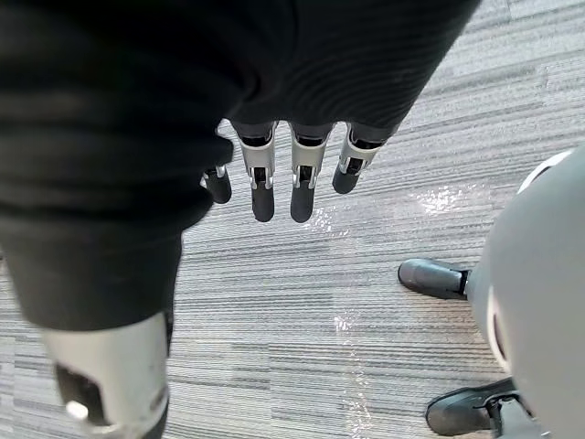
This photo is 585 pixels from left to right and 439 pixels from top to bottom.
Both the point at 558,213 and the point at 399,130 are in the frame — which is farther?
the point at 399,130

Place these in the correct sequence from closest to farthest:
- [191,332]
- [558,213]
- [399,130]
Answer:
[558,213]
[399,130]
[191,332]

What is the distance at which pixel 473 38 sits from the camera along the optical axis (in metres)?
0.536

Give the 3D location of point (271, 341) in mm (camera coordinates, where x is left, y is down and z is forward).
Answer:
(29, 253, 624)

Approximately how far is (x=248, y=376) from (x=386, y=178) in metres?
0.536

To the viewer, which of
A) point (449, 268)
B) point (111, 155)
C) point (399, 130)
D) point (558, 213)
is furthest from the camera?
point (399, 130)

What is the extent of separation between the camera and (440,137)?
538 millimetres

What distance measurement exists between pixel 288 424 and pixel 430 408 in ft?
0.951

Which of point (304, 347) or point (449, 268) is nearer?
point (449, 268)

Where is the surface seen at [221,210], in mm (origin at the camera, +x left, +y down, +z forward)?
(162, -49, 707)

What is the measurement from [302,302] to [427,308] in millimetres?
246

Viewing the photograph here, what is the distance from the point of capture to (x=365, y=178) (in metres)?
0.579

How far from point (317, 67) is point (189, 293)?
0.739m

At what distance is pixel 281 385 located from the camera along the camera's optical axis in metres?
0.607

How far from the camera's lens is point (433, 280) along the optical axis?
484mm

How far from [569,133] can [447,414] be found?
0.531 m

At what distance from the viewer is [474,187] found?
50.8 centimetres

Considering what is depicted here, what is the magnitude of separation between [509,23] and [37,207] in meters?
0.774

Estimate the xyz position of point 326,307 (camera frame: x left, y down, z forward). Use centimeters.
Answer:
(-9.0, 16.5, 58.5)

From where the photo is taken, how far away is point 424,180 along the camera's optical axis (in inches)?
21.21

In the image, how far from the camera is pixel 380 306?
0.546 metres

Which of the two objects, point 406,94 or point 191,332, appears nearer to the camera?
point 406,94

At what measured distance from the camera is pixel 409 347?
0.522 m
